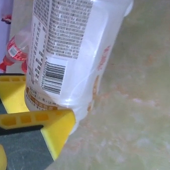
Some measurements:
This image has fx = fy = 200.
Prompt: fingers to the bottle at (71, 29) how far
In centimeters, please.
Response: 7.5

